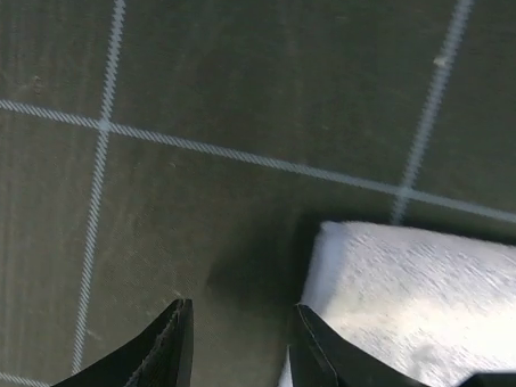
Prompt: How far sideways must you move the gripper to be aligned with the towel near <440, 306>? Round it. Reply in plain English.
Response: The side offset from the fingertips to the towel near <440, 306> works out to 3 inches right.

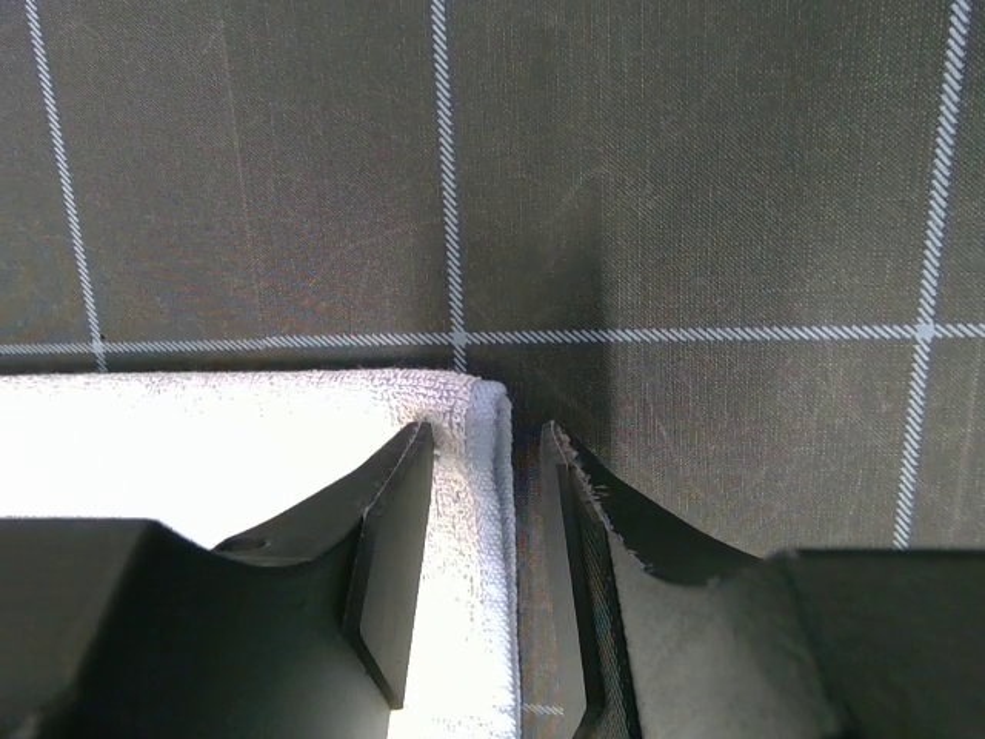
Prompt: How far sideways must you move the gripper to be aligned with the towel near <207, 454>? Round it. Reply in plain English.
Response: The side offset from the fingertips to the towel near <207, 454> works out to 3 inches left.

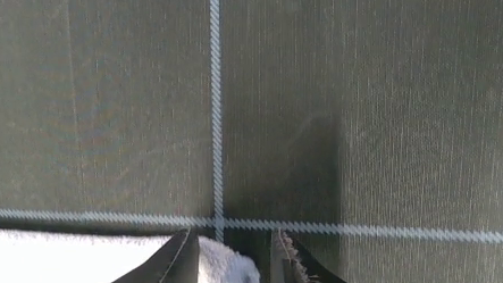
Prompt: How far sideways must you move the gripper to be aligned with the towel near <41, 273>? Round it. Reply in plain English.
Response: The side offset from the fingertips to the towel near <41, 273> works out to 3 inches left.

